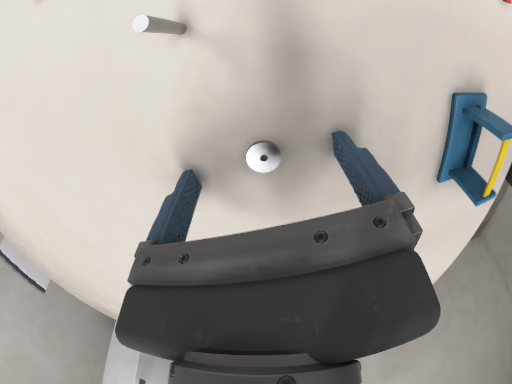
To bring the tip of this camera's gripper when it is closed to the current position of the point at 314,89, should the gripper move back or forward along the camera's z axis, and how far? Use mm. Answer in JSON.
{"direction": "back", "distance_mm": 35}

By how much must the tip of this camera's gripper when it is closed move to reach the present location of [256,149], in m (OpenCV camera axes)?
(-0.004, -0.007, -0.008)

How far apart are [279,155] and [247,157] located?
0.078 feet

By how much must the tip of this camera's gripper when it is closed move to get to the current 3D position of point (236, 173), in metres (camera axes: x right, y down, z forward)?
(-0.020, 0.009, 0.010)

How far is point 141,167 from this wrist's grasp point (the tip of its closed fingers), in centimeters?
10.6

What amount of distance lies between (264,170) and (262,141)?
0.079ft

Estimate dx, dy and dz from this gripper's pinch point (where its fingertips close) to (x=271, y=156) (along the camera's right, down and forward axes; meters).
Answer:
(0.007, -0.002, -0.005)

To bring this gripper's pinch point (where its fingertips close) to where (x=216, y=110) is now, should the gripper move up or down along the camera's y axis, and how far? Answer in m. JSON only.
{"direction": "up", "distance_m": 0.032}

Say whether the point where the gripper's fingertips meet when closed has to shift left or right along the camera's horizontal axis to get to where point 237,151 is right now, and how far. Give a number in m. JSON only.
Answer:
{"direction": "left", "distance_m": 0.018}

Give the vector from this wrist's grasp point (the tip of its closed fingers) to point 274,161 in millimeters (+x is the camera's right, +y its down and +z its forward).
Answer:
(10, 1, -2)

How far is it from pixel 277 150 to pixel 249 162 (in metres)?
0.023

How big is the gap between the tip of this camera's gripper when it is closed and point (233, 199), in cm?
4.9

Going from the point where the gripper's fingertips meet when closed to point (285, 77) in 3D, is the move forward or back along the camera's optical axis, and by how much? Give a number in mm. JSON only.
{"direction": "back", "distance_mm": 39}

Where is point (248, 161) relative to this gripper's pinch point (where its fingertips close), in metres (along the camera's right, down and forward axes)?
(-0.010, 0.001, -0.002)

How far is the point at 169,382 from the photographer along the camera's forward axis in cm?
3.5

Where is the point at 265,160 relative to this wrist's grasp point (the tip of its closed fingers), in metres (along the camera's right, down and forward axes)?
(0.003, 0.000, -0.001)

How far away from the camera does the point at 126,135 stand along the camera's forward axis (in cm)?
13.8

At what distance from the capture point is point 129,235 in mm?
226

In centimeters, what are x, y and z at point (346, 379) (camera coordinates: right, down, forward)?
(2.2, 4.6, 3.0)

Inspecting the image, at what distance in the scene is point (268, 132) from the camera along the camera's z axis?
0.140 metres
